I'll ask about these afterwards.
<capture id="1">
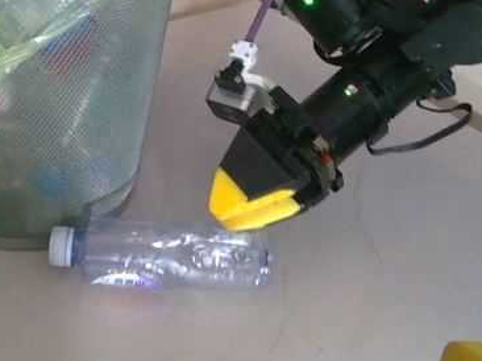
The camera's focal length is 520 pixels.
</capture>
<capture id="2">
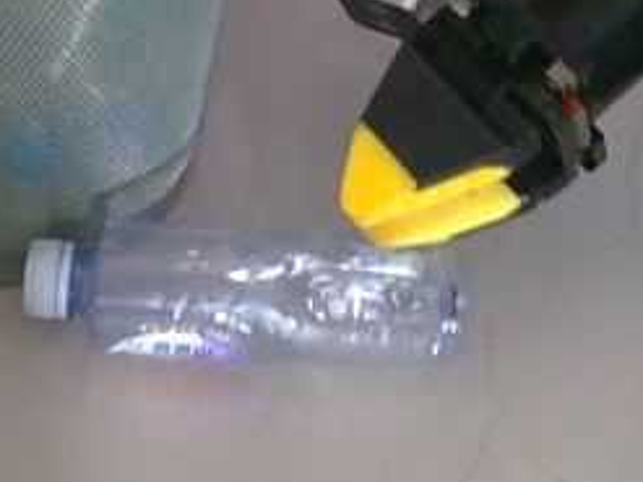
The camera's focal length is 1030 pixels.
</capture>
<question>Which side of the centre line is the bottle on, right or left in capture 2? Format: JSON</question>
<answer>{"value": "left"}</answer>
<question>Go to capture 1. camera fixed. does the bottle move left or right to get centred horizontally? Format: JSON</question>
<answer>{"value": "right"}</answer>
